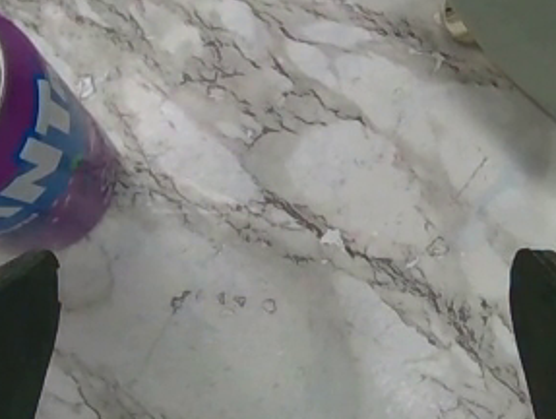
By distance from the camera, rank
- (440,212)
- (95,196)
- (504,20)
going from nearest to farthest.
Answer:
(504,20), (95,196), (440,212)

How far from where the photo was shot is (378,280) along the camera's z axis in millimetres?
310

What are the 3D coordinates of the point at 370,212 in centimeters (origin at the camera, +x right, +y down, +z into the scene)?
(3.9, 0.1, 31.5)

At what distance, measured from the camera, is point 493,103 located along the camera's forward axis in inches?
12.71

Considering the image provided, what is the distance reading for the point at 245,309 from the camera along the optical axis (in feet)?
1.013

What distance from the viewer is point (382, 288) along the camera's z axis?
30.9 centimetres

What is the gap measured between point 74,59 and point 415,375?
0.638 ft

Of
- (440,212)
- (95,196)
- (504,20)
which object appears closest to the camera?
(504,20)

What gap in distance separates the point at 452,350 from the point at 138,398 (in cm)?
12.5

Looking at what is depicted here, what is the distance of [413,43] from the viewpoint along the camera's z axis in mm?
329

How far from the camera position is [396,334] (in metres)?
0.305

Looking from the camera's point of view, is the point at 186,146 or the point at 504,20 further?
the point at 186,146

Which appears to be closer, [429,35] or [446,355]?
[446,355]

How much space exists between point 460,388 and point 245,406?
8.5cm

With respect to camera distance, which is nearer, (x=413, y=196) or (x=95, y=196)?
(x=95, y=196)

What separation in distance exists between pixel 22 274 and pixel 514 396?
0.736ft

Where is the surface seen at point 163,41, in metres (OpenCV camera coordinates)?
(-0.049, -0.073, 0.331)

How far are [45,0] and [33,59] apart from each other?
0.127m

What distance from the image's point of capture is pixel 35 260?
14.1 centimetres

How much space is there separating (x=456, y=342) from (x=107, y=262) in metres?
0.144

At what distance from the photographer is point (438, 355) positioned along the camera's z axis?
0.303 meters

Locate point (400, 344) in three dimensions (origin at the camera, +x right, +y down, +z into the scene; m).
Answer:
(0.049, 0.053, 0.304)

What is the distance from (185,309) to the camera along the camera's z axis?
309mm
